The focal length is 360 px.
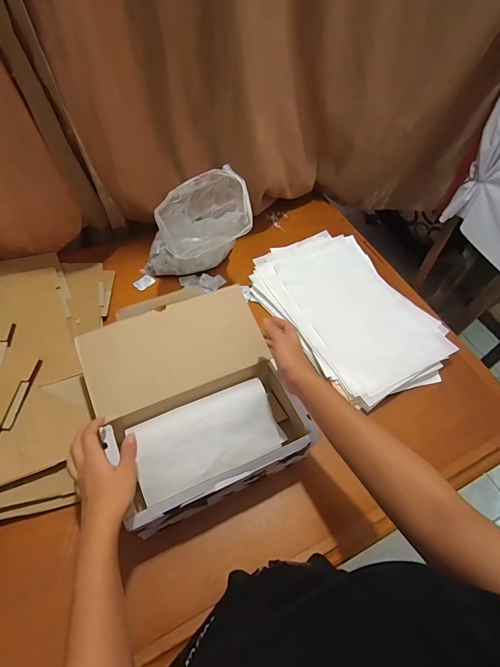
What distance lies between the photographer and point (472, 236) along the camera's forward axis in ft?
3.203

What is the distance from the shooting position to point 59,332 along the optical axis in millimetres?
657

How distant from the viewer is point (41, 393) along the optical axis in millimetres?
589

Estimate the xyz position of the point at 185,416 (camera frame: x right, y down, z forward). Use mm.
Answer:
(-97, 124, 539)

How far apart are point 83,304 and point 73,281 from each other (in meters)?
0.071

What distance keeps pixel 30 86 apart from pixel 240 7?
0.325m

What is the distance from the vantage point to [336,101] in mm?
759

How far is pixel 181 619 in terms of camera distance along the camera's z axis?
0.477 metres

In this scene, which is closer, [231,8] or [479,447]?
[231,8]

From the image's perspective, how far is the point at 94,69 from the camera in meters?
0.549

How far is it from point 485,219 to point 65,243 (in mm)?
1050

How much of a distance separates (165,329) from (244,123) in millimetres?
408

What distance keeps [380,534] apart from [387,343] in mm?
335

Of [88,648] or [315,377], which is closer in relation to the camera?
[88,648]

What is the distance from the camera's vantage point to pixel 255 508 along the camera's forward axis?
55.9 cm

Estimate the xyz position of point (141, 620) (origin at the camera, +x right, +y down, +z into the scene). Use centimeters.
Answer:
(-14.1, 37.3, 46.7)

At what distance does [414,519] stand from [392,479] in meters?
0.042

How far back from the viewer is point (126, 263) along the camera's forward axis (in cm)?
81.9

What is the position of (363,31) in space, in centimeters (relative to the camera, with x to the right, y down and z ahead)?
(20.9, -55.6, 66.4)

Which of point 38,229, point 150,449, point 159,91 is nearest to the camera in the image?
point 150,449

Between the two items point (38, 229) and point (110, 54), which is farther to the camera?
point (38, 229)

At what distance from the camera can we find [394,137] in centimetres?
87.4

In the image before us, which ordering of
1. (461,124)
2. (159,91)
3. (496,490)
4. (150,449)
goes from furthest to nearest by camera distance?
(496,490), (461,124), (159,91), (150,449)
